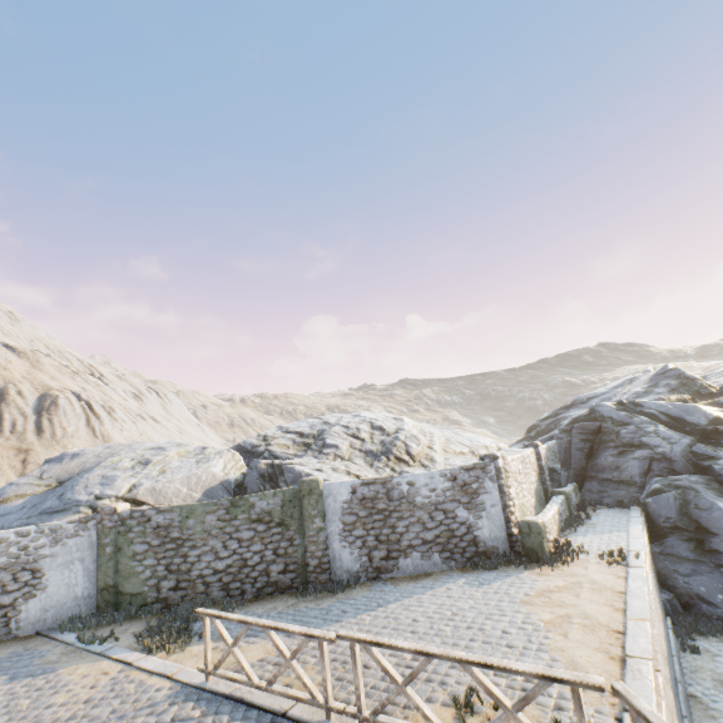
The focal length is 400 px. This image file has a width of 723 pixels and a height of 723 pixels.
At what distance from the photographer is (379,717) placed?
5.37m

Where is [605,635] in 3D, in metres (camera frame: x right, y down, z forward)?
(4.43, 5.00, 7.18)

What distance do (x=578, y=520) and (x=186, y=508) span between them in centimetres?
1431

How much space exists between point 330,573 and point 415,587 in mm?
2615

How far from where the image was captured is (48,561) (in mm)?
11704

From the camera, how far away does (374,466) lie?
19.1m

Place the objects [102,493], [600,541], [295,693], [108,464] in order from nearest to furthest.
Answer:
[295,693] → [600,541] → [102,493] → [108,464]

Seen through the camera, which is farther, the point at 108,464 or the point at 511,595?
the point at 108,464

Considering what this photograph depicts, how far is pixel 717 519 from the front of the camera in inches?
559

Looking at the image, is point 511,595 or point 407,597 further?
point 407,597

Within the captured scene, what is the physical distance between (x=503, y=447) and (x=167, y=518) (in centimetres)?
2065

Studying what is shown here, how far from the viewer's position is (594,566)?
1069 cm

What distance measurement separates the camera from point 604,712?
17.3 ft

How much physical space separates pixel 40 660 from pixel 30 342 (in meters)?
66.1

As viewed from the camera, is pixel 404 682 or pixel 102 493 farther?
pixel 102 493

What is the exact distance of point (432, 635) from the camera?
8.01m

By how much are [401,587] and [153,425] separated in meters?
47.4

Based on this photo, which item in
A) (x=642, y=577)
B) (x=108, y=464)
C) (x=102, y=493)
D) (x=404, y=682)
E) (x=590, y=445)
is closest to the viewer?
(x=404, y=682)

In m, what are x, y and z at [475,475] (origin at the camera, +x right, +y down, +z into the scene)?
(3.62, 3.67, 12.69)

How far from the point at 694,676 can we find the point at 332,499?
36.1 ft

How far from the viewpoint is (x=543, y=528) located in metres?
11.8

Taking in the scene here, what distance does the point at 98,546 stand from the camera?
12.0 meters

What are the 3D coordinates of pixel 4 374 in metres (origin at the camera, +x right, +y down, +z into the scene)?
(-36.76, 1.42, 40.92)
